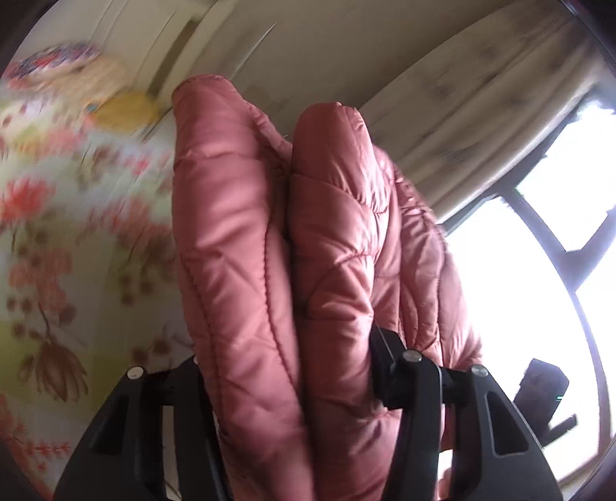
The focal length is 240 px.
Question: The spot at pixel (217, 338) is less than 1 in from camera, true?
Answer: No

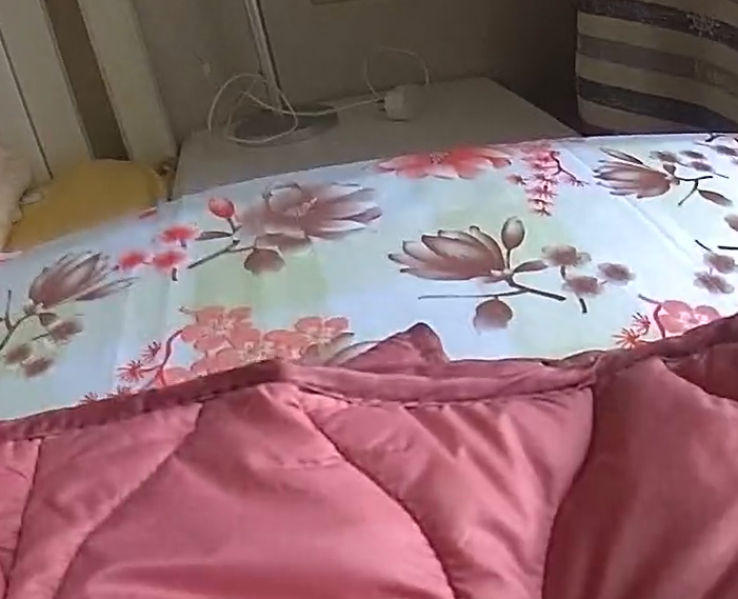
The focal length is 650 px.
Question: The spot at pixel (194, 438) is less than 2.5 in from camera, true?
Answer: No

